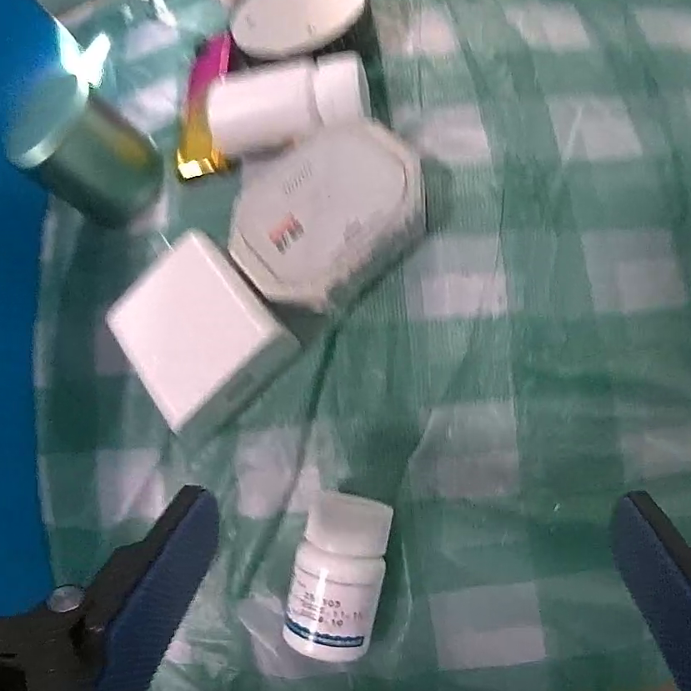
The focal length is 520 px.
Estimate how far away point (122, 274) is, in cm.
18.7
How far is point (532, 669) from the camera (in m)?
0.145
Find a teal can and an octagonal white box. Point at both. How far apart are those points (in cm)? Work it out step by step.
Teal can: at (87, 154), depth ≈ 15.0 cm
Octagonal white box: at (333, 217), depth ≈ 15.9 cm
Gap in the image plane ≈ 9.7 cm
Depth gap = 15.9 - 15.0 = 0.9 cm
Distance = sqrt(gap in the image plane^2 + depth gap^2) = sqrt(9.7^2 + 0.9^2) = 9.7 cm
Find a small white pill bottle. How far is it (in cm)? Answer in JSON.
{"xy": [342, 588], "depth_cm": 13.7}
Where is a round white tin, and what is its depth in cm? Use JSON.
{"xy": [300, 12], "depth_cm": 16.9}
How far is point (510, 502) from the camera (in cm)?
15.8
